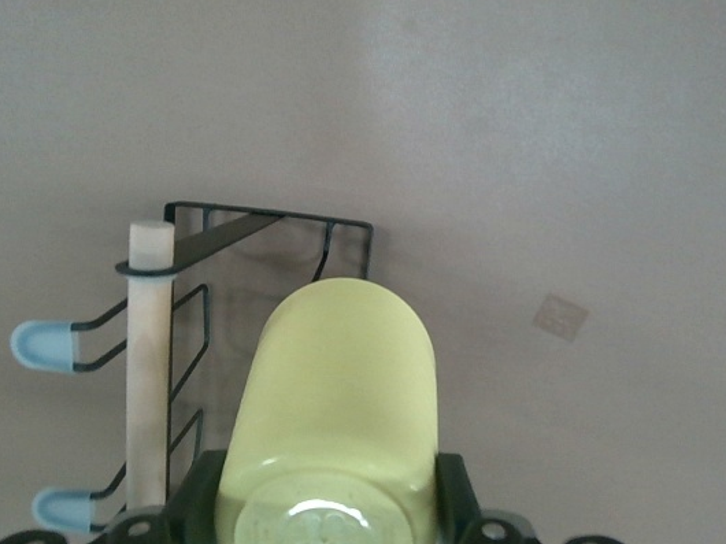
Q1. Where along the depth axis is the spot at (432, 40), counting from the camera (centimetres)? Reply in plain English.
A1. Seen from the camera, the spot at (432, 40) lies at a depth of 31.1 cm.

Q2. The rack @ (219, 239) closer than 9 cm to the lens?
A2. no

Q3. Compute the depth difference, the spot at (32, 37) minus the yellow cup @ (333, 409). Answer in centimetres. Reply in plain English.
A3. The depth offset of the spot at (32, 37) relative to the yellow cup @ (333, 409) is 18.7 cm.

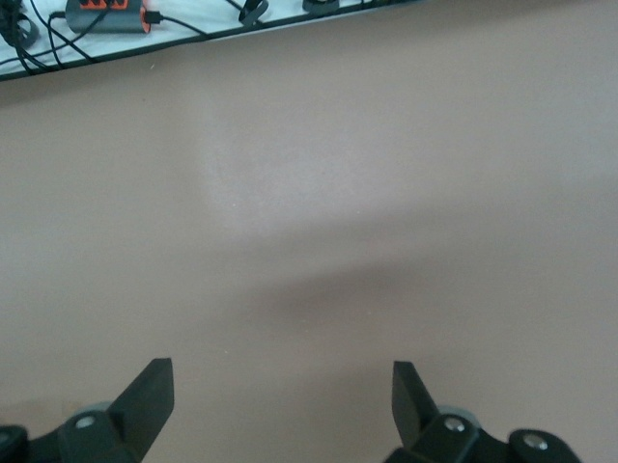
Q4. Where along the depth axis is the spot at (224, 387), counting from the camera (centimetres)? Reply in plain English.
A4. Seen from the camera, the spot at (224, 387) lies at a depth of 52.1 cm.

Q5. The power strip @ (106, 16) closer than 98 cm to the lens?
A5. yes

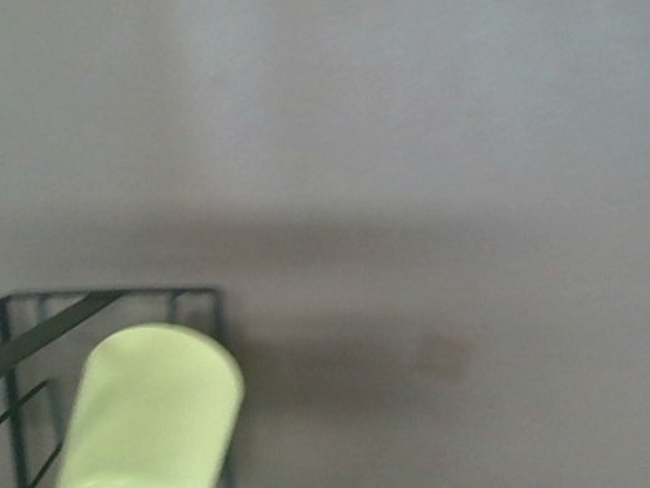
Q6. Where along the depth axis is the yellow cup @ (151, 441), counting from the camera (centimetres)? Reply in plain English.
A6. Seen from the camera, the yellow cup @ (151, 441) lies at a depth of 29.2 cm.

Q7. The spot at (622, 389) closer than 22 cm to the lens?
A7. no

